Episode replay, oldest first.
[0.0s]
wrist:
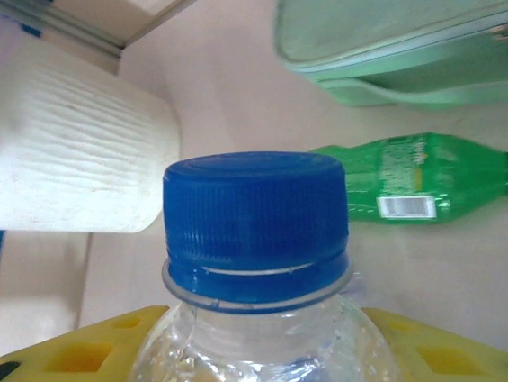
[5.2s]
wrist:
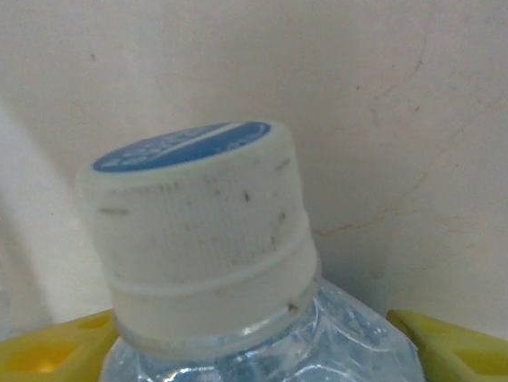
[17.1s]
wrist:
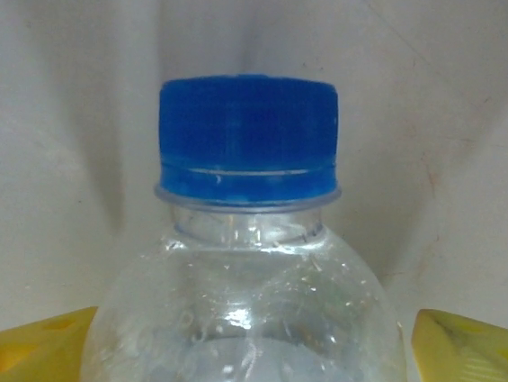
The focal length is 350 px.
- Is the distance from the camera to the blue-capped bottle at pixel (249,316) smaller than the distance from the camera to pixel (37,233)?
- yes
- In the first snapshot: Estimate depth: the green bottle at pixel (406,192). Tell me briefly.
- Somewhere near 21.3 centimetres.
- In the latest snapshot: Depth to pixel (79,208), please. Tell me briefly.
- Looks like 8.8 centimetres.
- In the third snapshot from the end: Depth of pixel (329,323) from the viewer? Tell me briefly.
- Roughly 7.7 centimetres from the viewpoint.
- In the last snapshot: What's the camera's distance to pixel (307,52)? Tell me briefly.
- Pixel (307,52) sits about 7.7 centimetres away.
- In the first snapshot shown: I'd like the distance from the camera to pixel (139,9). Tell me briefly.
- About 64.2 centimetres from the camera.
